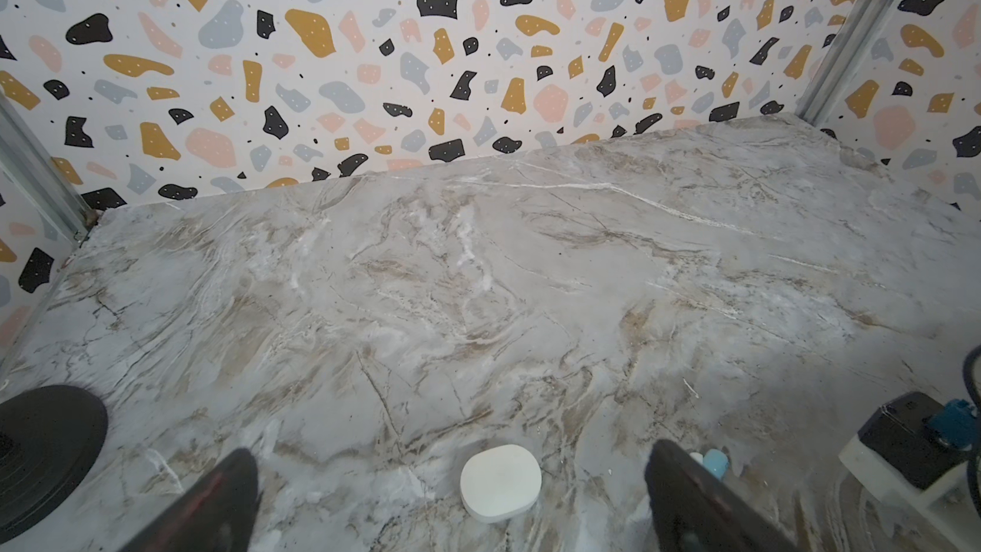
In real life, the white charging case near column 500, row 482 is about 6 centimeters long.
